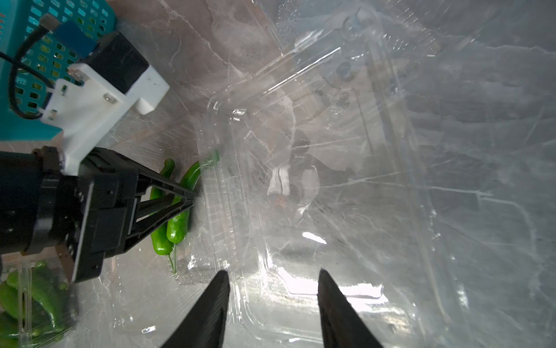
Which side edge of the image, left or right, would the pepper at (163, 247) reach first if pushed sideways along the shortest route out?
Answer:
left
Swiping the pepper at (163, 247) away from the gripper: right or left, from the camera's view?
Answer:
left
